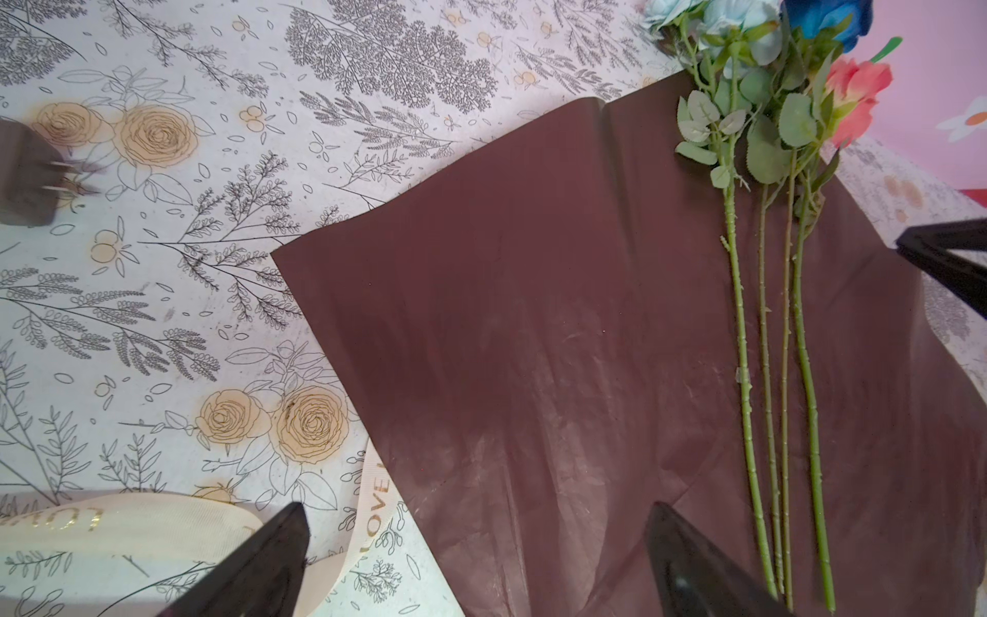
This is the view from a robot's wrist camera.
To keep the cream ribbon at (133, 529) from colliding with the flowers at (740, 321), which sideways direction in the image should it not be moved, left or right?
right
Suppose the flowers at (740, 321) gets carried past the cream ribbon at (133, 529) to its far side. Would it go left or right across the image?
left
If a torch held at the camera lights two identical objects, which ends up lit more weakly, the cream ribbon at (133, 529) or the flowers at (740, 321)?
the flowers
